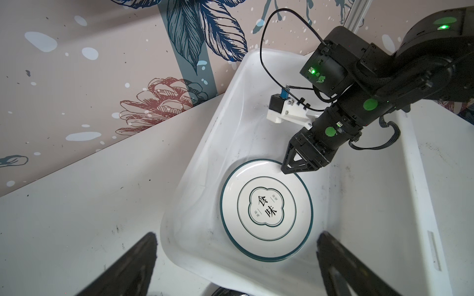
> Is the plastic bin at (195,179) inside 6 centimetres of the manipulator's finger tips?
nope
> how much left or right till im lined up with the emblem plate at (266,210)
That's 6.5 centimetres right.
> I need the approach-axis distance from the fingertips to the emblem plate at (266,210).
Roughly 18.3 centimetres ahead of the tips.
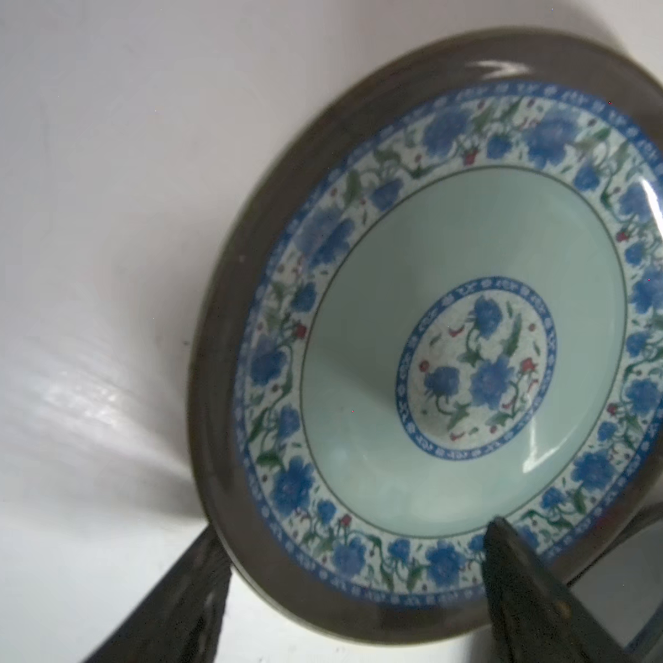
> Is the round teal floral plate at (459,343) inside 3 centimetres of the manipulator's finger tips?
nope
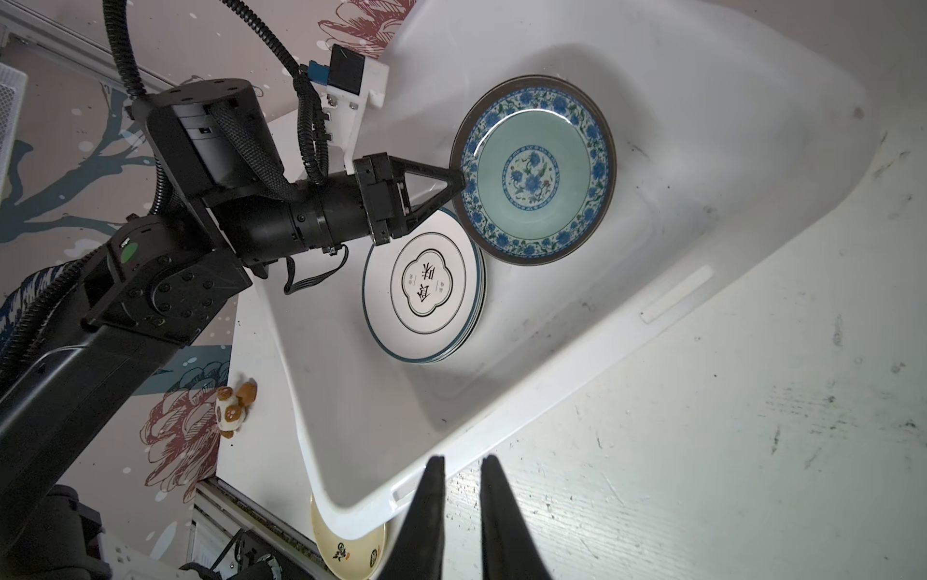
> Is the teal plate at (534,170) inside 30 centimetres of the manipulator's finger tips?
yep
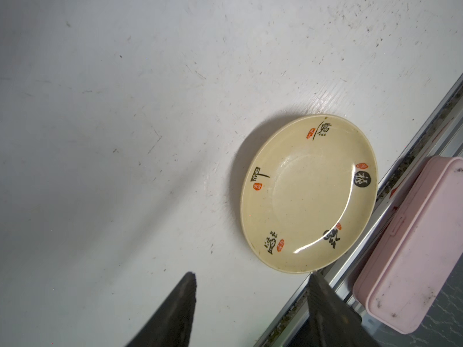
> Is the pink tray at (423,242) inside 50 centimetres of the manipulator's finger tips?
yep
